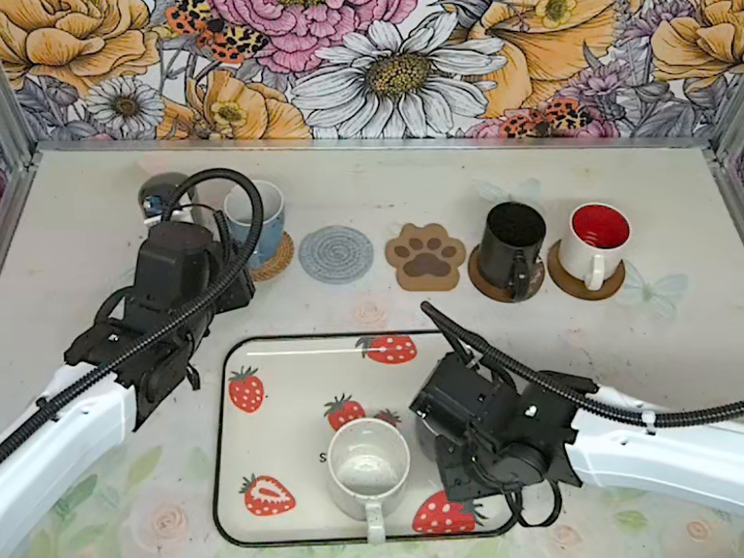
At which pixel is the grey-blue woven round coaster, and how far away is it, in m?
(331, 254), 1.094 m
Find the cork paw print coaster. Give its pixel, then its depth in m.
(425, 258), 1.098 m
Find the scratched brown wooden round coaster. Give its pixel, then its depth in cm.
(475, 261), 107.5 cm
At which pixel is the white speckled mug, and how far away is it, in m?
(370, 460), 0.879 m
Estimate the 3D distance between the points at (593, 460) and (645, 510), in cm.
38.3
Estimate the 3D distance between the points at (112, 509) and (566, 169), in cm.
85.5
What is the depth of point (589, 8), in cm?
109.7
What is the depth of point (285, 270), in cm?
107.9
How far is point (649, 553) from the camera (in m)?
0.827
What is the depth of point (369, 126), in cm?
127.1
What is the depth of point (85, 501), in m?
0.865
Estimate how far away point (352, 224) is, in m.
1.140
